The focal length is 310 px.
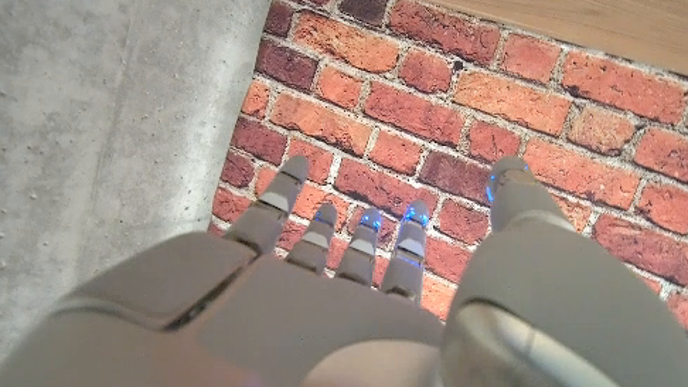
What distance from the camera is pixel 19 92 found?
15.87 inches

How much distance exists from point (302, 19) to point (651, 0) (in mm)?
513

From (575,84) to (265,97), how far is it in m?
0.542

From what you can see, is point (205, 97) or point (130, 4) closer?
point (130, 4)

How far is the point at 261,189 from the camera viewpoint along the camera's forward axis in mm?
637

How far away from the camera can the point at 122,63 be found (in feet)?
1.621

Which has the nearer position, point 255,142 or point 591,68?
point 591,68

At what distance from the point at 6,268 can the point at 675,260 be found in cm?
95.5

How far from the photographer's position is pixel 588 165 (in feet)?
1.551

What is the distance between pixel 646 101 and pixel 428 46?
1.160 ft

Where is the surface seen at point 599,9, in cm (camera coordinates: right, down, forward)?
(33.0, -22.0, 37.9)

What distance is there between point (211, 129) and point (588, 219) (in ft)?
2.359

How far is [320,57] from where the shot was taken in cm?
59.4

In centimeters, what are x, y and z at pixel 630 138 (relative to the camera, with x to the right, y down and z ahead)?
(45.5, -8.1, 45.4)

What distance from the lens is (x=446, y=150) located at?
540 millimetres

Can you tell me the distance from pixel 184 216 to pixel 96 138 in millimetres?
240

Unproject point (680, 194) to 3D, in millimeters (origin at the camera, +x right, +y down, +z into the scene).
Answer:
(526, 2, 437)

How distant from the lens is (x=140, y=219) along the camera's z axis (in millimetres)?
611

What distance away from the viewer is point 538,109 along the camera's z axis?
0.492 m

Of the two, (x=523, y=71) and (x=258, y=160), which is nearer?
(x=523, y=71)

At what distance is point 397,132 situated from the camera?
22.14 inches
